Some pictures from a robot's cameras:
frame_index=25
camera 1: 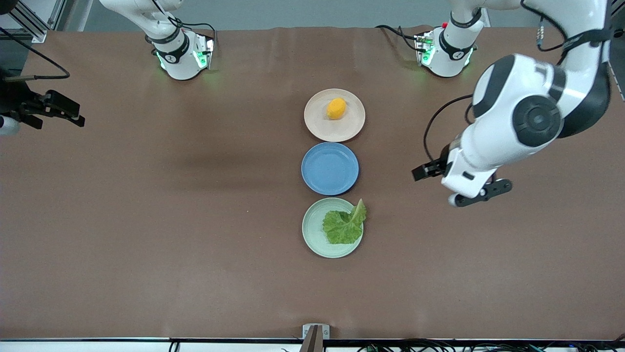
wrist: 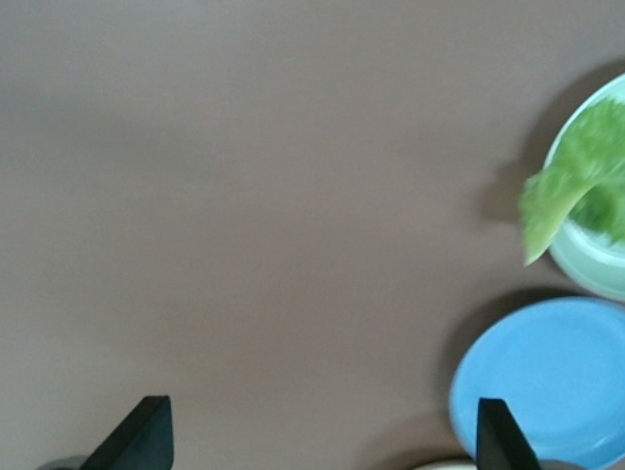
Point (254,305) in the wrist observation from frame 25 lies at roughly 0.488 m from the camera.
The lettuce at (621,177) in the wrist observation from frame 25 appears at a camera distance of 0.392 m.
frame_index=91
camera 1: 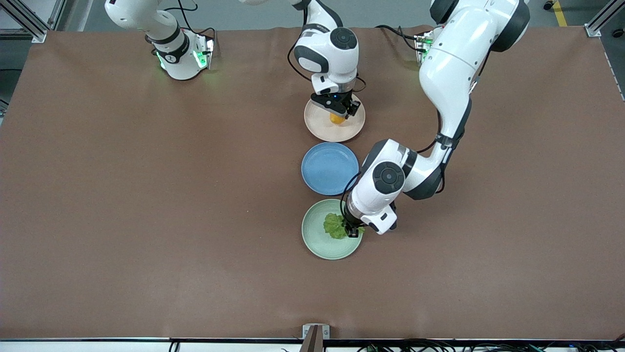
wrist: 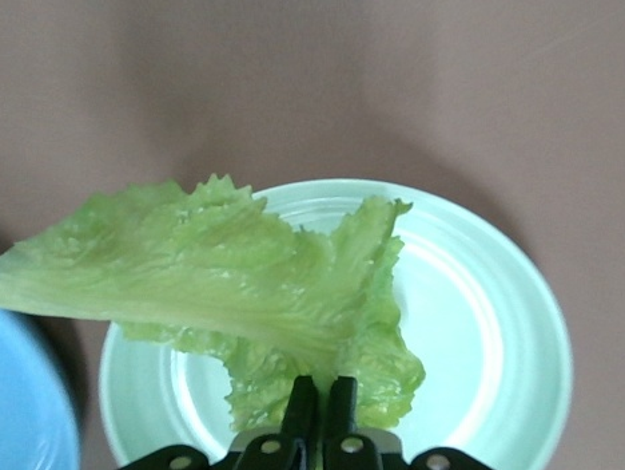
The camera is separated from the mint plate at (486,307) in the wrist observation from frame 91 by 0.218 m.
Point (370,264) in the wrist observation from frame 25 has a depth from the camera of 0.463 m.
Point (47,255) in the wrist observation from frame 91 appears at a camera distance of 0.148 m.
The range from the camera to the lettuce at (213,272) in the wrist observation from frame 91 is 0.146 m.
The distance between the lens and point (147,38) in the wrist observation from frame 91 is 0.195 m.
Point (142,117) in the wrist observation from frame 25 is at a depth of 0.440 m.
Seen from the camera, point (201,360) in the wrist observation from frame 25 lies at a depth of 0.513 m.
